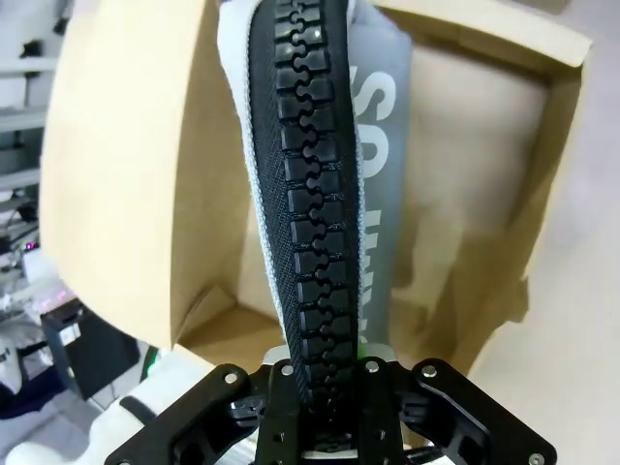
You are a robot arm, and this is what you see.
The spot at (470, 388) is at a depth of 9.0 cm.
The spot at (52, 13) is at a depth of 141.8 cm.
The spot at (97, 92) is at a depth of 19.9 cm.
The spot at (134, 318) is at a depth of 23.1 cm.
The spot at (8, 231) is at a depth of 129.8 cm.
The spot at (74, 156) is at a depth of 22.7 cm.
